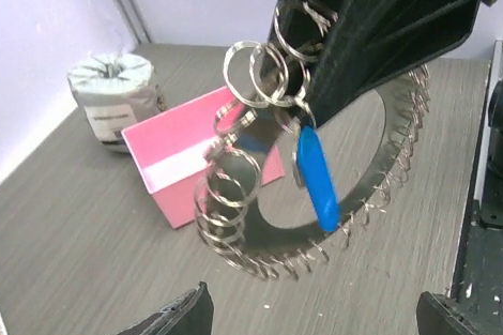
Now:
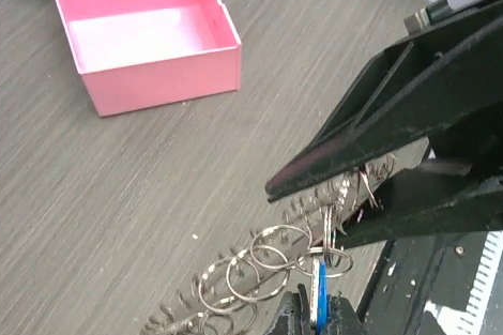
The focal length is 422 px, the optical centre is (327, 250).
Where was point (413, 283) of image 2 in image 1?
[497, 298]
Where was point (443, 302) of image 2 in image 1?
out of view
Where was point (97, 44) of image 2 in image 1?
[167, 176]
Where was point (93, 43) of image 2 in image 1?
[163, 177]
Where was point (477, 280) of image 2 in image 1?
out of view
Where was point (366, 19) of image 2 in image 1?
hidden
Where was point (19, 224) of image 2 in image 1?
[119, 330]
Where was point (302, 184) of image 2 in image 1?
moved
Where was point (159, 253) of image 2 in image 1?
[237, 328]
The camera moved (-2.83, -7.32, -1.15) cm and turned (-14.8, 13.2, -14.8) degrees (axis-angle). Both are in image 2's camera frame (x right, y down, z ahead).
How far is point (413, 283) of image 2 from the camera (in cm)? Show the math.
Same point in image 1: (497, 298)
Lens distortion: small
With the camera's turn undone = (497, 298) rotated by (14.8, -13.2, 14.8) degrees = (389, 217)
Shift in y = 217 - 283 = -66 px
Pixels from centre = 217 - 250 = -33 px
Depth = (focal length * move down - pixels from centre * move ahead) / shift = (422 * (-7.32) - (-33) * (-1.15)) / (-66) = (-3089.04 - 37.95) / (-66) = -3126.99 / (-66) = 47.4 cm
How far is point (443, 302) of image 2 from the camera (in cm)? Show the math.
Same point in image 1: out of view, so can't triangulate
Depth by eye ~ 47.6 cm
